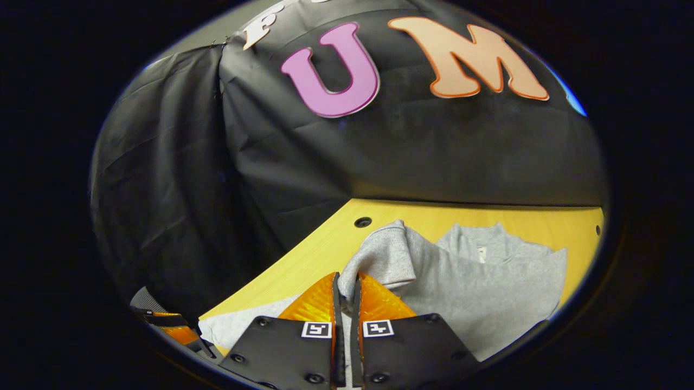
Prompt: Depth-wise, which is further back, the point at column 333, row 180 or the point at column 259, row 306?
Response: The point at column 333, row 180.

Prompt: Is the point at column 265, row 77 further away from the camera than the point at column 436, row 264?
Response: Yep.

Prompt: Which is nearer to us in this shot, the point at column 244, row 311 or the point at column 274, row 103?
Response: The nearer one is the point at column 244, row 311.

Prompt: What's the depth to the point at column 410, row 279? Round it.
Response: Maybe 14 centimetres.

